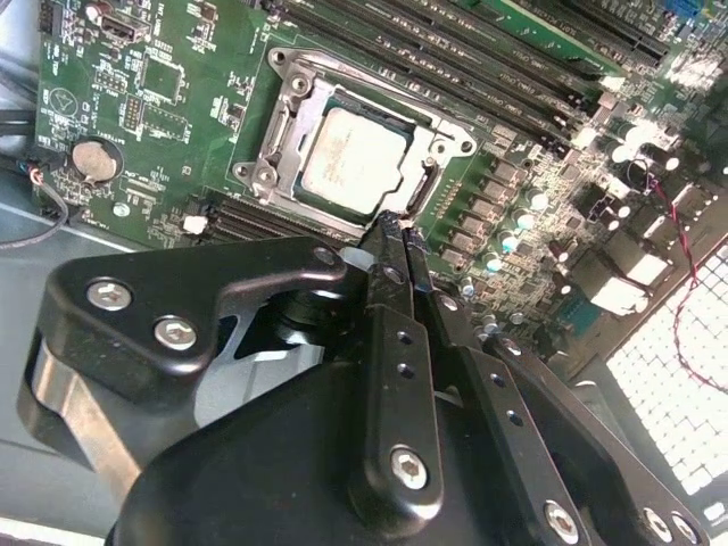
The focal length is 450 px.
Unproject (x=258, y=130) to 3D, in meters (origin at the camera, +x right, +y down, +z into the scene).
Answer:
(-0.048, -0.066, 0.211)

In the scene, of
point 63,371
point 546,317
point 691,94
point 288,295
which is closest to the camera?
point 63,371

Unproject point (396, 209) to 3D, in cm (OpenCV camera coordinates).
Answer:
(1.7, -3.0, 22.5)

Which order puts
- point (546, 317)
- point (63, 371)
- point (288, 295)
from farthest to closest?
point (546, 317), point (288, 295), point (63, 371)

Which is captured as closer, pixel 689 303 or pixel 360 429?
pixel 360 429

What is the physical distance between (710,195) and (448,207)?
12.2 cm

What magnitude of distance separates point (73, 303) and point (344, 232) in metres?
0.18

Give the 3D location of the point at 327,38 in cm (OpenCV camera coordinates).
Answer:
(-1.5, -9.8, 18.8)

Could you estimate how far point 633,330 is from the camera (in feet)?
0.76

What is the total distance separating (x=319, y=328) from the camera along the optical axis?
0.11 m

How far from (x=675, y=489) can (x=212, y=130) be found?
0.837ft

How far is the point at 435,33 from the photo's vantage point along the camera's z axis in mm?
187

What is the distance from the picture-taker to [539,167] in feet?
0.72

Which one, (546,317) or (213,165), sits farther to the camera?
(546,317)

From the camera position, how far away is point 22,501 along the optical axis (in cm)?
13.0

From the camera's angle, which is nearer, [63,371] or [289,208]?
[63,371]

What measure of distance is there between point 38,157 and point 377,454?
0.737 feet

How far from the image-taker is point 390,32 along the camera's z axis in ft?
0.61

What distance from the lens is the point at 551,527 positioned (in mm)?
62

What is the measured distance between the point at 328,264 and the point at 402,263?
0.096 feet

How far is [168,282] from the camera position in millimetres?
77

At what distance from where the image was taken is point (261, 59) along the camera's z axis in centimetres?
19.5

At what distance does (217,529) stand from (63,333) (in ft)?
0.12
